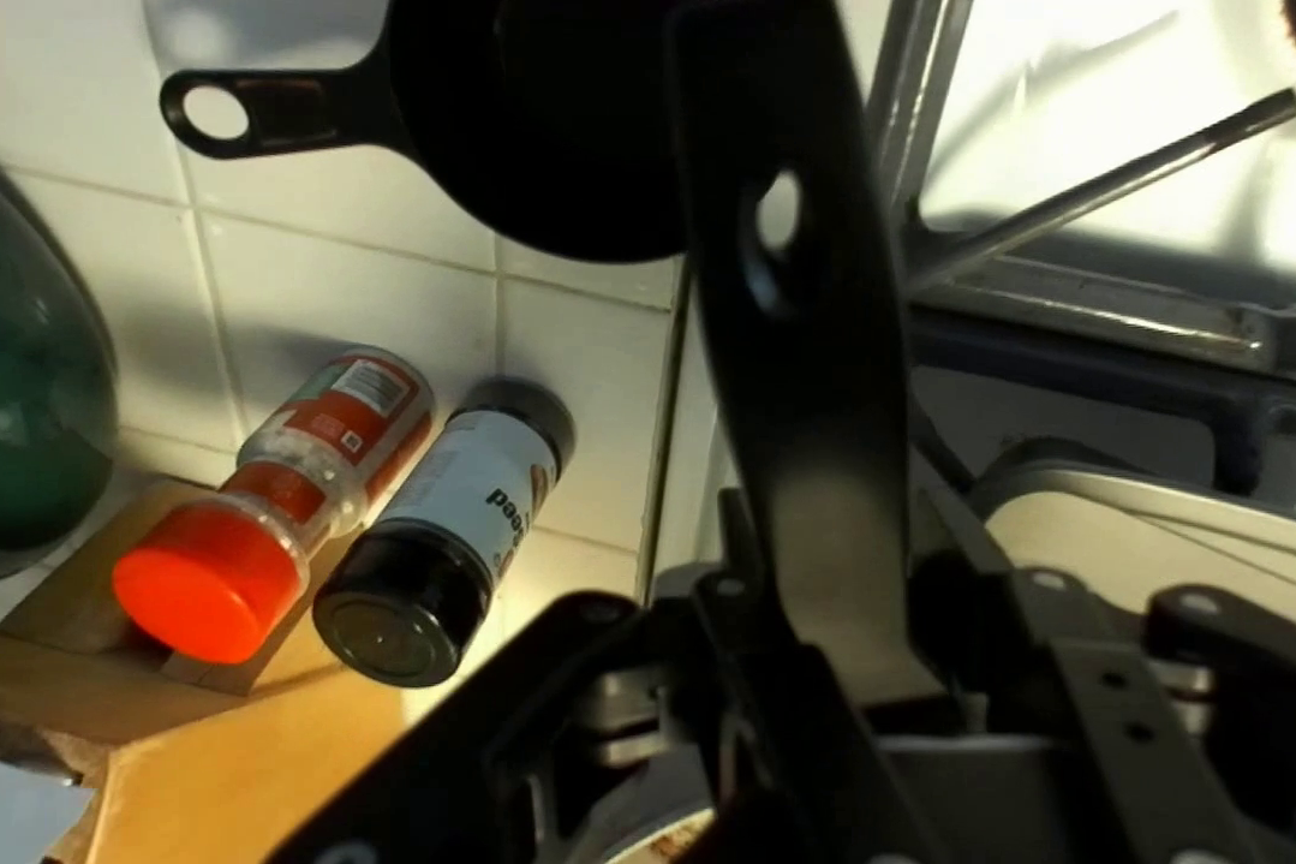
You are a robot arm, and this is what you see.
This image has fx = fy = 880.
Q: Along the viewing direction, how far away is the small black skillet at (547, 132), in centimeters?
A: 25.2 centimeters
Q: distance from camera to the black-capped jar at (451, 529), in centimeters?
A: 25.9 centimeters
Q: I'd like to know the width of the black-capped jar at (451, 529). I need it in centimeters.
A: 4.0 centimeters
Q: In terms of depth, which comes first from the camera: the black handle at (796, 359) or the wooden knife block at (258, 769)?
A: the black handle
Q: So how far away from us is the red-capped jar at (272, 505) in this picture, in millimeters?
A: 264 millimeters
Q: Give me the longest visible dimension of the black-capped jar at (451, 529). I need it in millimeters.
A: 111 millimeters
